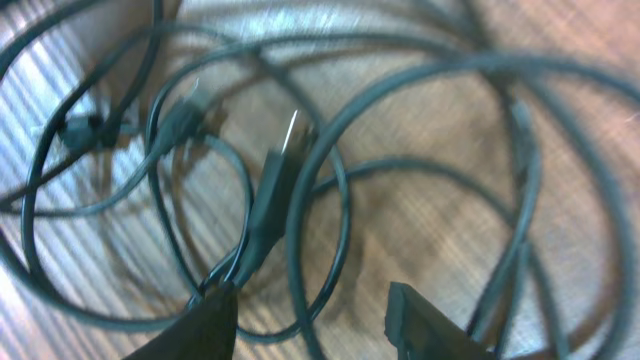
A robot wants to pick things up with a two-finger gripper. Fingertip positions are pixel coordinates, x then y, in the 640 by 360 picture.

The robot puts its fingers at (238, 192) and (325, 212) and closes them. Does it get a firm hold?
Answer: Yes

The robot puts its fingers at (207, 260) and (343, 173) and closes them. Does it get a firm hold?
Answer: No

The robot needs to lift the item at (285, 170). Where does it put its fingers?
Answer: [[231, 202], [315, 236]]

